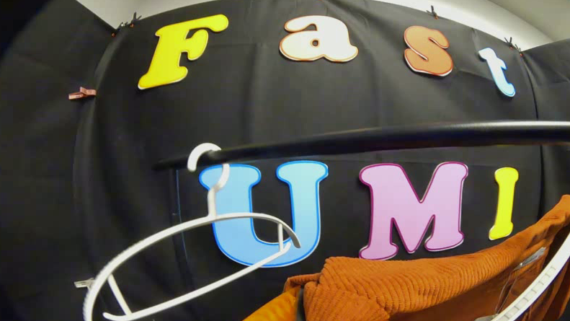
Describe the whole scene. A black cloth backdrop is decorated with colourful cut-out letters spelling "Fast UMI". In front of it, a dark rail runs across the view with an empty white hanger hooked on it at the left. An orange-brown ribbed garment fills the lower right, with part of a white curved object at the right edge.
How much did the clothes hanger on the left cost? The photo doesn't show any price, so I can't tell what the hanger cost.
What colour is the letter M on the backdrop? The letter M is pinkish-purple.
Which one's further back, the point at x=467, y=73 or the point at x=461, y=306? the point at x=467, y=73
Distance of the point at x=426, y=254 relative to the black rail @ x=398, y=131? 0.598 meters
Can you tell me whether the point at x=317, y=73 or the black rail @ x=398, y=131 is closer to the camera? the black rail @ x=398, y=131
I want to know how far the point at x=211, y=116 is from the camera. 0.587 meters
